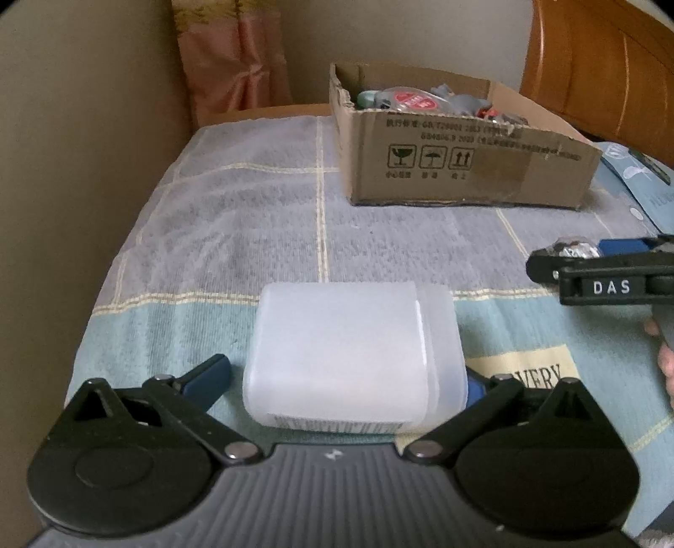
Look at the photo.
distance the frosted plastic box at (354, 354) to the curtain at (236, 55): 26.0 in.
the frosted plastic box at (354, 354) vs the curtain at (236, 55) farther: The curtain.
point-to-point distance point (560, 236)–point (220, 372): 11.0 in.
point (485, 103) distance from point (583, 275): 10.9 in.
